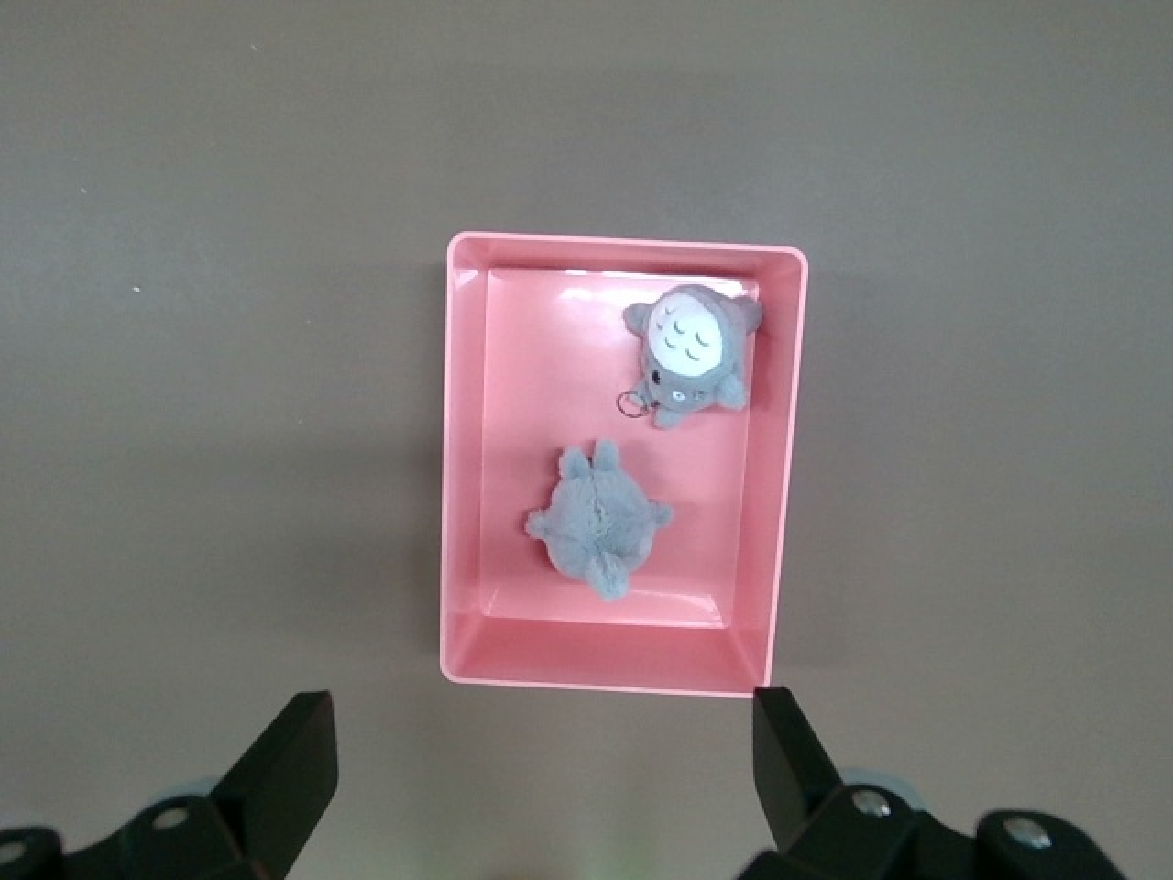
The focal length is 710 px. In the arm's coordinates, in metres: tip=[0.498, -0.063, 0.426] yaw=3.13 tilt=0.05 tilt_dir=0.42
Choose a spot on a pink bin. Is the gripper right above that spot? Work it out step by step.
Pink bin: pixel (543, 356)
Spot straight below the gripper: (593, 449)
Offset right in the picture ≈ -0.041 m
Offset up in the picture ≈ 0.074 m
Picture right, in the arm's axes = (cos(yaw), sin(yaw)) = (cos(3.13), sin(3.13)) = (-1.000, 0.012)
Picture up, in the arm's axes = (-sin(yaw), cos(yaw)) = (-0.012, -1.000)
Move = offset right · picture right + offset up · picture up = -0.041 · (-1.000, 0.012) + 0.074 · (-0.012, -1.000) = (0.040, -0.074) m
Target = tip + move = (0.498, -0.063) + (0.040, -0.074) = (0.538, -0.137) m
Length of the move = √(0.040² + (-0.074)²) = 0.084 m
Lined up (within 0.02 m)? 0.084 ≥ 0.02, so no
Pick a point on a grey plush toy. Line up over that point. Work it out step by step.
Grey plush toy: pixel (600, 521)
Spot straight below the gripper: (593, 449)
Offset right in the picture ≈ 0.006 m
Offset up in the picture ≈ -0.048 m
Picture right, in the arm's axes = (cos(yaw), sin(yaw)) = (cos(3.13), sin(3.13)) = (-1.000, 0.012)
Picture up, in the arm's axes = (-sin(yaw), cos(yaw)) = (-0.012, -1.000)
Move = offset right · picture right + offset up · picture up = 0.006 · (-1.000, 0.012) + (-0.048) · (-0.012, -1.000) = (-0.005, 0.048) m
Target = tip + move = (0.498, -0.063) + (-0.005, 0.048) = (0.493, -0.015) m
Length of the move = √((-0.005)² + 0.048²) = 0.048 m
Lined up before the move (within 0.02 m)? 0.048 ≥ 0.02, so no
